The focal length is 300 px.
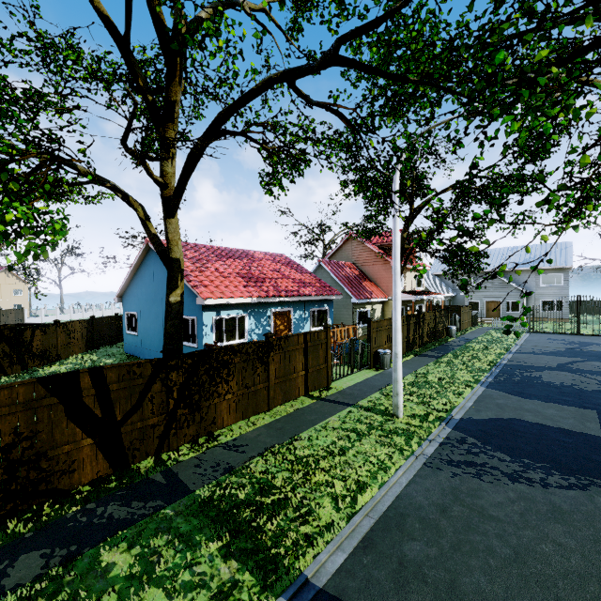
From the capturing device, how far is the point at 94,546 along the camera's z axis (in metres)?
4.85

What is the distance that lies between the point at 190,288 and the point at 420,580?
42.0ft

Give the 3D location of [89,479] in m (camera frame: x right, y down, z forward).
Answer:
(-4.46, 3.78, 6.35)

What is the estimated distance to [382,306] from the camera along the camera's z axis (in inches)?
1061

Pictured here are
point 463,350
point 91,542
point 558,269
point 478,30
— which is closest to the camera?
point 91,542

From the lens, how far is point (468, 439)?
27.4ft

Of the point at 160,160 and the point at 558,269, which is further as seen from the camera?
the point at 558,269

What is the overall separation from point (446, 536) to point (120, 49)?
1224 centimetres

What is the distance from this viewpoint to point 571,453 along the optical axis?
7.52m

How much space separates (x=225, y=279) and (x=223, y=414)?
811 centimetres

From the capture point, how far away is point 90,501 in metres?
5.87

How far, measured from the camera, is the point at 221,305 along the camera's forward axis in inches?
557

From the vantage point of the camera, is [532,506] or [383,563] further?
[532,506]

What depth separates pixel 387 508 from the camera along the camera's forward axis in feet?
18.9

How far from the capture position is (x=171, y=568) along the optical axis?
4.46 m

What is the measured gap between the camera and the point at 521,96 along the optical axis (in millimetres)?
4281

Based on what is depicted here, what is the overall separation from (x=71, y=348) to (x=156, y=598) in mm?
19532

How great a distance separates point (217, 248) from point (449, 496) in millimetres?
16994

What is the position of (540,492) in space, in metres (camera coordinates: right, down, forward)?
(4.86, 3.89, 6.09)

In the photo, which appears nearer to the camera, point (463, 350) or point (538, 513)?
point (538, 513)

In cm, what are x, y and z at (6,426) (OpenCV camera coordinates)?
(-529, 227, 540)

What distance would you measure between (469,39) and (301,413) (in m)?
9.85

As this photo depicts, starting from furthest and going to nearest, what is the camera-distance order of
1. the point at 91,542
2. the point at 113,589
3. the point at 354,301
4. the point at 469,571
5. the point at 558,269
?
the point at 558,269
the point at 354,301
the point at 91,542
the point at 469,571
the point at 113,589
